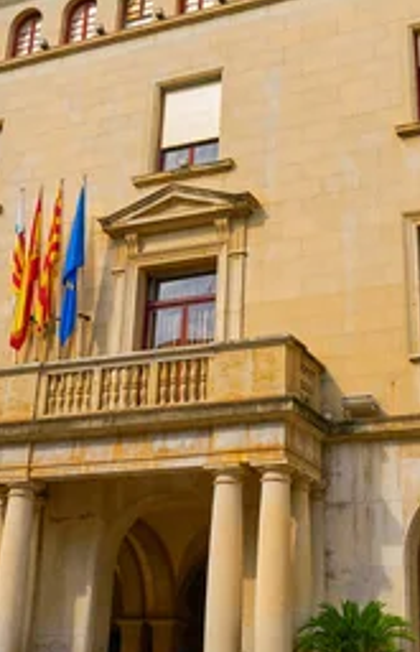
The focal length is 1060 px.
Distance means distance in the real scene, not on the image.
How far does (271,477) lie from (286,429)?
2.31 ft

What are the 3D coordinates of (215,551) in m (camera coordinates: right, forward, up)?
(0.08, 15.25, -3.12)

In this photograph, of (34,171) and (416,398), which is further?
(34,171)

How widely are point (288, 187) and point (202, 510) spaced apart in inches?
257

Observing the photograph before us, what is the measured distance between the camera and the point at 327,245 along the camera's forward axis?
1809 cm

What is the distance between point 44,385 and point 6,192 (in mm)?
6171

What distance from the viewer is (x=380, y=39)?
19291 millimetres

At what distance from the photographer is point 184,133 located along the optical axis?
20.7 meters

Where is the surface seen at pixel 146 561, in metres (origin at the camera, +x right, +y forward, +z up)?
(-1.26, 21.76, -4.64)

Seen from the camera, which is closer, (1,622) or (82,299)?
(1,622)

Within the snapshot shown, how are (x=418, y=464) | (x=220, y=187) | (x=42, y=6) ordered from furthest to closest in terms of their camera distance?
(x=42, y=6) > (x=220, y=187) > (x=418, y=464)

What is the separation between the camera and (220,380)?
15885 mm

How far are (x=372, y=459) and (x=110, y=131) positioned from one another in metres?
9.04

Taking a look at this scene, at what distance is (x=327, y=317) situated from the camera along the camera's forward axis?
17632 mm

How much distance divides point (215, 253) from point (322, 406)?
143 inches

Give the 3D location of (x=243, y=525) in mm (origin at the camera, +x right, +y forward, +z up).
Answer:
(492, 15842, -2885)

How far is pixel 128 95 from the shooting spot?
2148 cm

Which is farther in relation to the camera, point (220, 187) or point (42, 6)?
point (42, 6)

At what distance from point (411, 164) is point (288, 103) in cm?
296

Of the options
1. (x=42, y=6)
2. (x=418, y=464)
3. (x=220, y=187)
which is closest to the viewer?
(x=418, y=464)

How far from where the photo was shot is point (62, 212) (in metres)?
20.9

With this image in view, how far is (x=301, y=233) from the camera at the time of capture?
60.4ft

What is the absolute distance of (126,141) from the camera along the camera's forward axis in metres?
21.1
